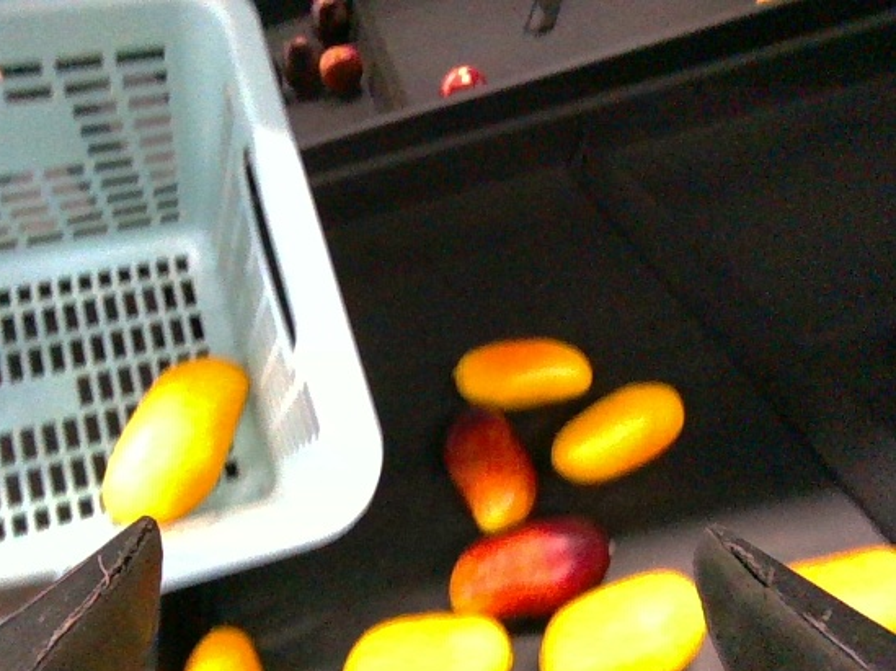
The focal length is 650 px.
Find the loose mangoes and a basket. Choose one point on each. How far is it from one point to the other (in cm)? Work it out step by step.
Loose mangoes: pixel (426, 662), depth ~ 40.1 cm
Basket: pixel (327, 431), depth ~ 26.1 cm
Difference across the image ~ 15.8 cm
Depth difference = 40.1 - 26.1 = 14.0 cm
Straight-line distance = sqrt(difference across the image**2 + depth difference**2) = sqrt(15.8**2 + 14.0**2) = 21.1 cm
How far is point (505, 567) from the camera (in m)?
0.434
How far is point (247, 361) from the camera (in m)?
0.436
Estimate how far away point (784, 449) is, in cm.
52.4
